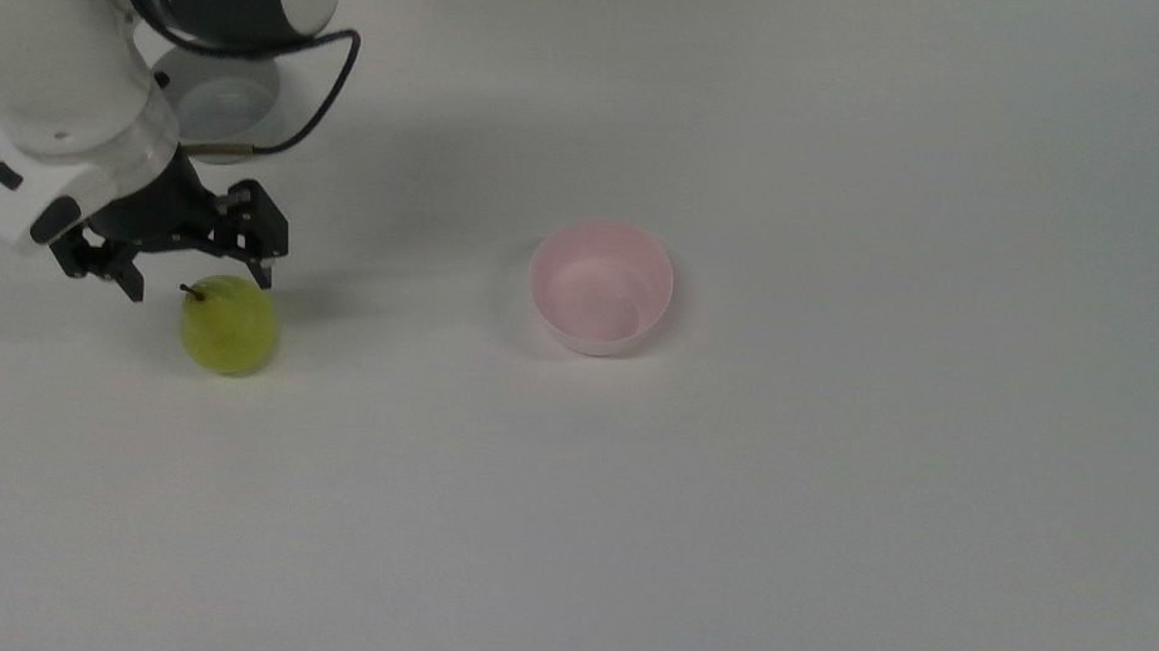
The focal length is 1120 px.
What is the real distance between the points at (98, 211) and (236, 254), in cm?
11.4
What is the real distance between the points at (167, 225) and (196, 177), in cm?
3.9
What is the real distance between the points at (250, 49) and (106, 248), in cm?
26.2
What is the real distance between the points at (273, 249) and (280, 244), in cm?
0.6
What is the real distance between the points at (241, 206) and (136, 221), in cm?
7.0
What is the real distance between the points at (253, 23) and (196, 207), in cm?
18.1
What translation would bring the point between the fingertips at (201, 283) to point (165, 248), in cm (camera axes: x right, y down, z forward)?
0.0, -1.8, -6.5
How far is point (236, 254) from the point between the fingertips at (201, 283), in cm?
6.8
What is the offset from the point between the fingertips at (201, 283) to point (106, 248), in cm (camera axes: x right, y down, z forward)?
-5.0, -2.0, -4.6
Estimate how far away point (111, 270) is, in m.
0.787
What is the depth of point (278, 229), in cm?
79.4
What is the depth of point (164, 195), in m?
0.695
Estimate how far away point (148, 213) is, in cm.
69.6
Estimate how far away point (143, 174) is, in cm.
66.0
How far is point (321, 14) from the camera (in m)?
0.613
